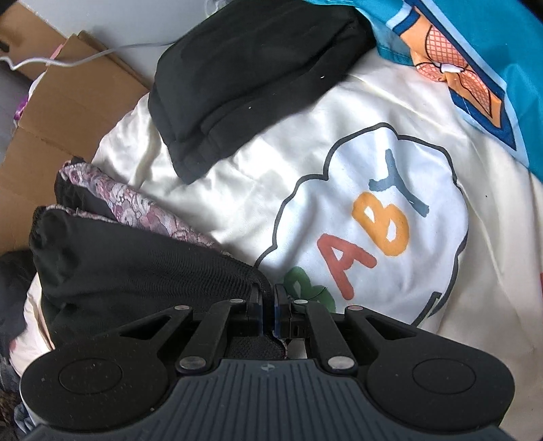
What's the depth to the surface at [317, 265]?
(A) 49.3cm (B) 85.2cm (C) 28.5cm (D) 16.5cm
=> D
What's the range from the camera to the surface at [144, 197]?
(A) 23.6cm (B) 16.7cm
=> A
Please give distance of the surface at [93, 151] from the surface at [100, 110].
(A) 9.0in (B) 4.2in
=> B
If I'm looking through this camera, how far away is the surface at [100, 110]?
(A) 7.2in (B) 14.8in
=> B
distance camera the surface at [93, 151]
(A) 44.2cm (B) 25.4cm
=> A
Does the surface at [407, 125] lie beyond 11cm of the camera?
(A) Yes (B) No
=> A
